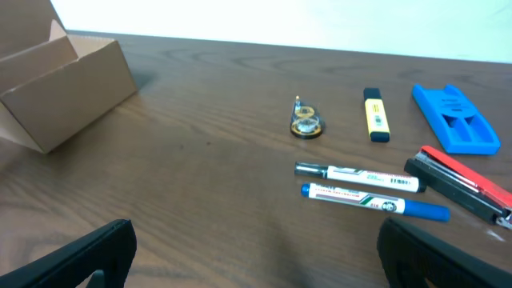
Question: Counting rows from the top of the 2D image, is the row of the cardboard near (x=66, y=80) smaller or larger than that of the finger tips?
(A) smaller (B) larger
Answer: A

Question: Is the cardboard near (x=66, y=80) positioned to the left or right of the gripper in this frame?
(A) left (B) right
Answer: A

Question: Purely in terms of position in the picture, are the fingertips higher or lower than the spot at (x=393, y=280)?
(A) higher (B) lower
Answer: A

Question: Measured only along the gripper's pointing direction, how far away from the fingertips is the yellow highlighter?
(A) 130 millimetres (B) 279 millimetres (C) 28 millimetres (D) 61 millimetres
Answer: B

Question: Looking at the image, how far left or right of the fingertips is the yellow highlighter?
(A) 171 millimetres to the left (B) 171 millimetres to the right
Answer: B

